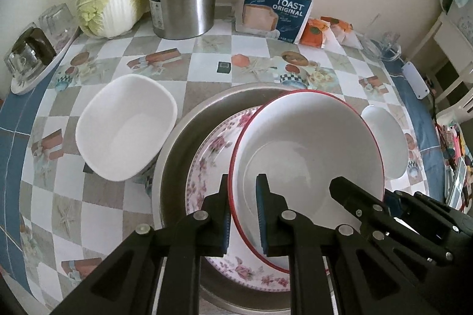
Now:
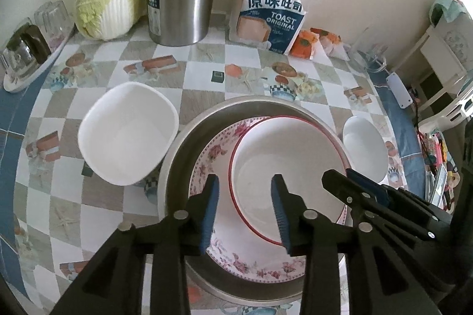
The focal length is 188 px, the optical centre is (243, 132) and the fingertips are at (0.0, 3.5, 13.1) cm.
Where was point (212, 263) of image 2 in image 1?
[212, 268]
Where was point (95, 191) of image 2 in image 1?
[95, 188]
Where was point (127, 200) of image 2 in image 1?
[127, 198]
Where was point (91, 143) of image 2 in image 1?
[89, 139]
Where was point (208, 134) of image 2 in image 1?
[209, 125]
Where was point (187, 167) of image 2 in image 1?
[185, 161]
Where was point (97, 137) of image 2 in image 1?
[96, 133]
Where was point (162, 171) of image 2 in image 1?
[158, 165]
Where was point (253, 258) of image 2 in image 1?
[259, 263]
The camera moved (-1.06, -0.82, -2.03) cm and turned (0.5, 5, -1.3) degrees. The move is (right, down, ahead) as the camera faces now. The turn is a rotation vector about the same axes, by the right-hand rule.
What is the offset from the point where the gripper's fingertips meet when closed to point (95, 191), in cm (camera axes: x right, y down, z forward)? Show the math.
In image 1: (95, 188)
Lens distortion: too large to triangulate
Depth by eye ~ 17.6 cm
Right of the camera ~ -19.0 cm
Down from the camera ~ 7.6 cm
Offset = (right, down, depth) - fingertips = (-19.0, 7.6, 17.6) - (0.0, 3.5, 13.1) = (-19.0, 4.1, 4.5) cm
Between the fingers? no
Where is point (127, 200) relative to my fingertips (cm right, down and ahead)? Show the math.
In image 1: (127, 198)
Lens distortion: large, but it has little effect on this depth
Corrected for the turn = (127, 198) rotated by (-0.5, -5, 1.3) degrees = (101, 201)
Disparity in x = 101 - 127 = -26 px
Pixels from centre = 101 - 243 = -142 px
Depth = (focal length * move right - pixels from centre * move ahead) / disparity = (188 * (-1.06) - (-142) * (-2.03)) / (-26) = (-199.28 - 288.26) / (-26) = -487.54 / (-26) = 18.8 cm
Right of the camera ~ -14.3 cm
Down from the camera ~ 8.5 cm
Offset = (right, down, depth) - fingertips = (-14.3, 8.5, 18.8) - (0.0, 3.5, 13.1) = (-14.3, 5.0, 5.7) cm
Between the fingers? no
